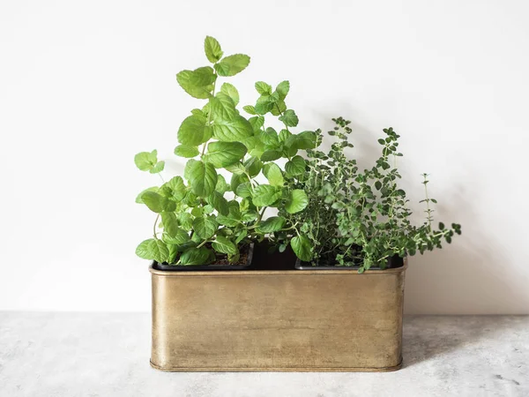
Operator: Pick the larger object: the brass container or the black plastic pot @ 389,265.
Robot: The brass container.
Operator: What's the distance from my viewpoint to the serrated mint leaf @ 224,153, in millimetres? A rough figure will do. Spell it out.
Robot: One thousand fifty-eight millimetres.
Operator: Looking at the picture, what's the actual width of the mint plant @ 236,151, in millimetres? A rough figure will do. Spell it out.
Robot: One hundred eighty-seven millimetres.
